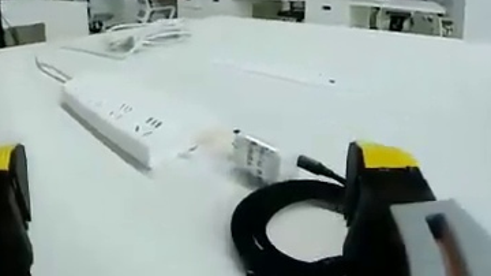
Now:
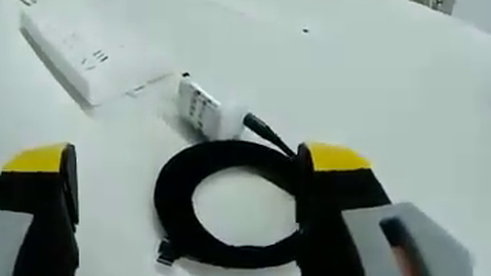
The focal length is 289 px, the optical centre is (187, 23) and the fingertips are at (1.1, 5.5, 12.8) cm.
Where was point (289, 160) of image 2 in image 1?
[344, 187]
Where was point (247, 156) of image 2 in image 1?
[306, 192]
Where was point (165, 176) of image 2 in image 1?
[237, 219]
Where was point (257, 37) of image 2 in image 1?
[289, 93]
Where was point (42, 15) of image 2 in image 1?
[81, 90]
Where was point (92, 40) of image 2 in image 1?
[139, 109]
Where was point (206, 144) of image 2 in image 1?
[268, 187]
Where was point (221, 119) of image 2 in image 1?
[280, 163]
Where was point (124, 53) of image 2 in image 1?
[172, 120]
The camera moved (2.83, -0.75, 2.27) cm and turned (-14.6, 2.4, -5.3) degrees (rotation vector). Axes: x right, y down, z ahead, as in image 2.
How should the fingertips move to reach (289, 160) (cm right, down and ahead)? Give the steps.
Same point in image 1: (344, 187)
Lens distortion: too large to triangulate
Depth ≈ 16.5 cm
Right of the camera ≈ 6.7 cm
Down from the camera ≈ 8.9 cm
Offset = (right, down, depth) − fingertips = (6.7, 8.9, 16.5) − (1.1, 5.5, 12.8) = (5.6, 3.4, 3.7) cm
Is that point where the fingertips would close? no
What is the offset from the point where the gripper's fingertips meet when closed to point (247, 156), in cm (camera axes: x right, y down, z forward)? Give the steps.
Same point in image 1: (306, 192)
Lens distortion: too large to triangulate
Depth ≈ 17.1 cm
Right of the camera ≈ 3.9 cm
Down from the camera ≈ 8.6 cm
Offset = (right, down, depth) − fingertips = (3.9, 8.6, 17.1) − (1.1, 5.5, 12.8) = (2.8, 3.1, 4.3) cm
Is that point where the fingertips would close? no
